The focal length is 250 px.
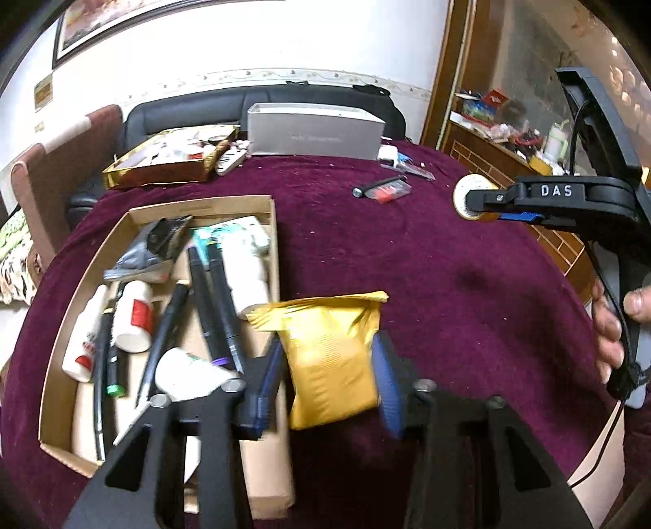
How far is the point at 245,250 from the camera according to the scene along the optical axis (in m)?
0.216

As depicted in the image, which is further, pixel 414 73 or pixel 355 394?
pixel 414 73

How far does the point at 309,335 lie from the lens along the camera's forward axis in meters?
0.109

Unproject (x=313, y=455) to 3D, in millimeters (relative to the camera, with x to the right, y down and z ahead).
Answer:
(-9, 120, 135)

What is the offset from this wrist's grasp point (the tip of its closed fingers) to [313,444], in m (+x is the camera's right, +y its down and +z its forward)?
(-0.009, 0.079, 0.010)

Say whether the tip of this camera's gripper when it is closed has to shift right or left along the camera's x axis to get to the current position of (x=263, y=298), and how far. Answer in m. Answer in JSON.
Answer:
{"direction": "left", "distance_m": 0.049}

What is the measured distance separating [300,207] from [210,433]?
31.8 centimetres

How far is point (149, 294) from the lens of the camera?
0.578ft

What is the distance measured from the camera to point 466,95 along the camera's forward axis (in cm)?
89.2

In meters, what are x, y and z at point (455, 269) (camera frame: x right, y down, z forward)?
(0.164, -0.008, 0.288)

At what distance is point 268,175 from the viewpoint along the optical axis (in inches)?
16.06

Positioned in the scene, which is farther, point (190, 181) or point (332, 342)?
point (190, 181)

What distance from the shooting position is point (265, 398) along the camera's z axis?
0.074m

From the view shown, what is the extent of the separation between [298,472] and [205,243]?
0.222 meters

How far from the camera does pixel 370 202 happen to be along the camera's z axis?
374mm

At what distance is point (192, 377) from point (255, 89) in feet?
5.134

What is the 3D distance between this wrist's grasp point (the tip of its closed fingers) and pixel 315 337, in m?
0.023

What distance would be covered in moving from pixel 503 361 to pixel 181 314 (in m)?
0.310

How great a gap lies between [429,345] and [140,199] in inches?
18.22

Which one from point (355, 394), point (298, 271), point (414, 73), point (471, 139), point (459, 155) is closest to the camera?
point (355, 394)

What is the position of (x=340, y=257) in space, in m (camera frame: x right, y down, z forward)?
(0.015, -0.020, 0.276)

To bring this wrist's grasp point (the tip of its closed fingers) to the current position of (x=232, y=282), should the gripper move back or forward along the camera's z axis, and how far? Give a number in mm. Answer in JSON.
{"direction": "forward", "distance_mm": 66}

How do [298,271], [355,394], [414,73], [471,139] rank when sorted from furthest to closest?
[414,73] → [471,139] → [298,271] → [355,394]

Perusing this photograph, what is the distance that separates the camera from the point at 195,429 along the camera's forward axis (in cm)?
6.1

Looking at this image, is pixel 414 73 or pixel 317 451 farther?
pixel 414 73

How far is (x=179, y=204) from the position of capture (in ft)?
0.840

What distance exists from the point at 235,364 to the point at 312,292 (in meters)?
0.103
